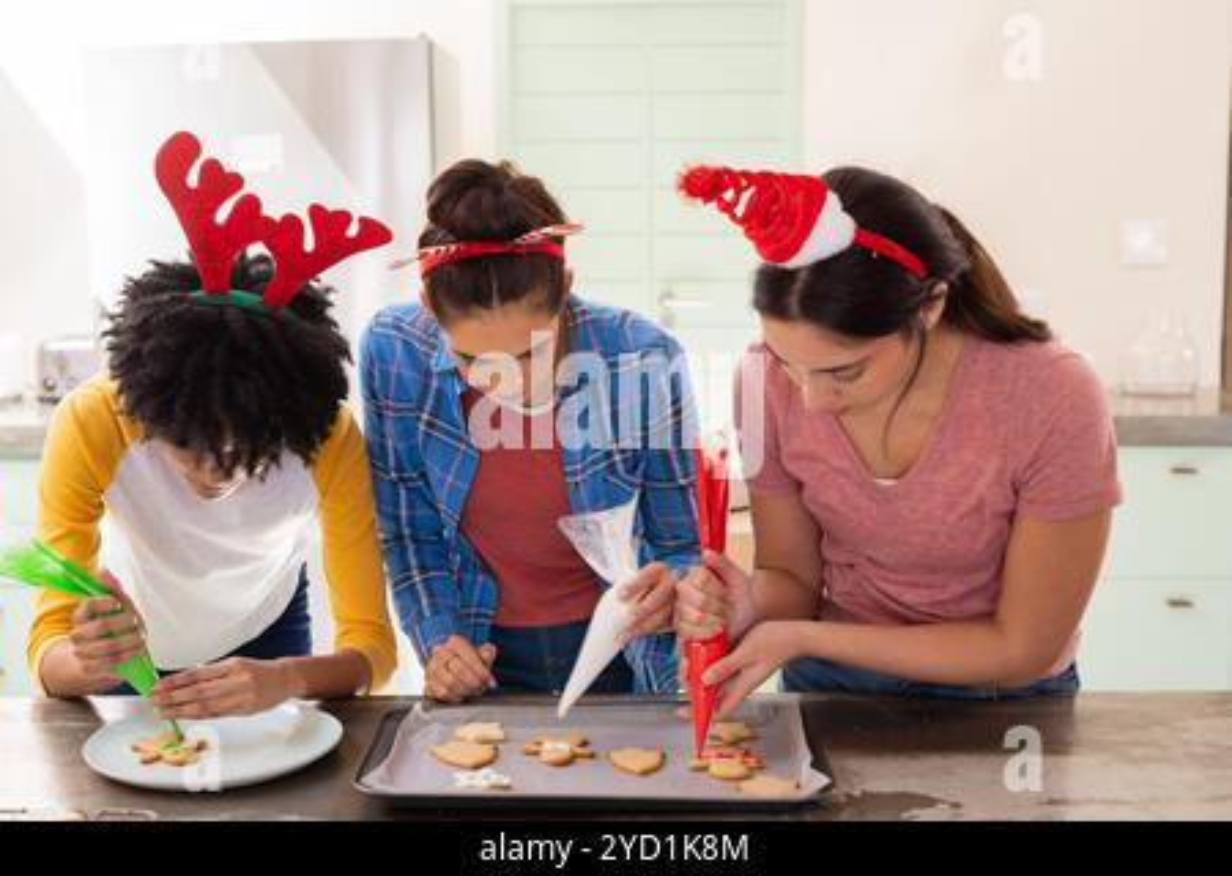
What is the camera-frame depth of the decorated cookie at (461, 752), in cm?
139.0
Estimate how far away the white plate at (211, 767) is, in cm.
141.3
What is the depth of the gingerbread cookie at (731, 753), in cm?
139.4
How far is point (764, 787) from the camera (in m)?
1.302
